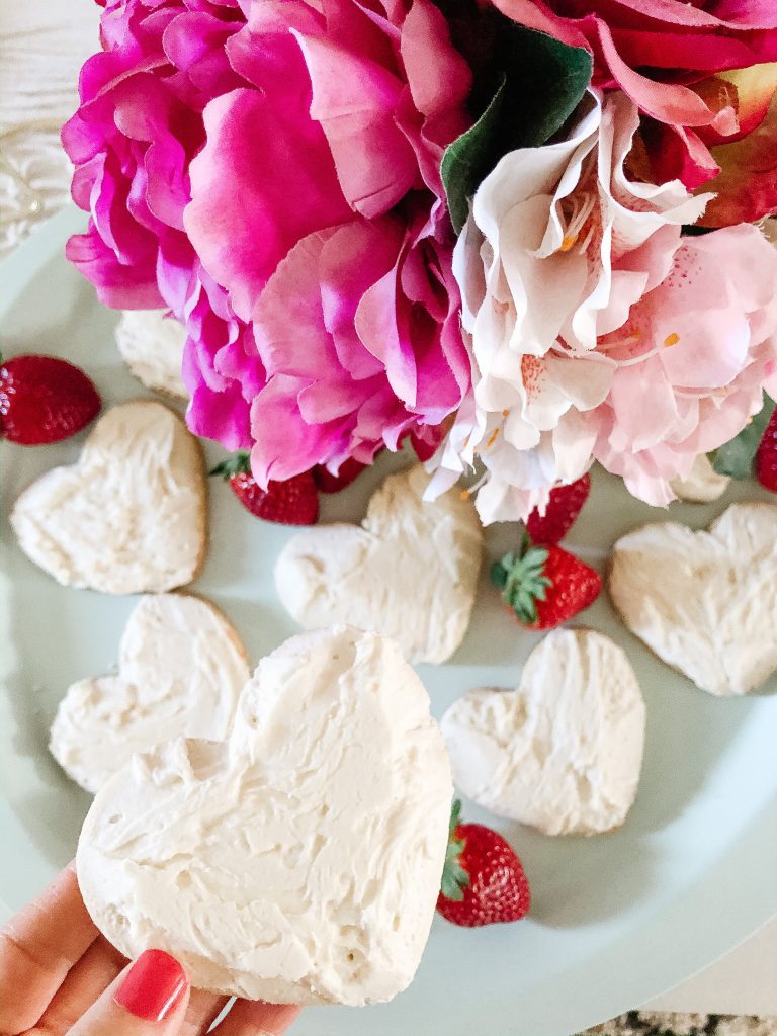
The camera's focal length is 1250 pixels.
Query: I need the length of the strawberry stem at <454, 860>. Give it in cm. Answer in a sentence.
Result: It's 3.0 centimeters long.
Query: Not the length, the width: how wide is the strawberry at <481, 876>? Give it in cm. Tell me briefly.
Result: Roughly 2.5 centimeters.
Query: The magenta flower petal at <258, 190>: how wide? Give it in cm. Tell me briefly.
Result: roughly 4.1 centimeters
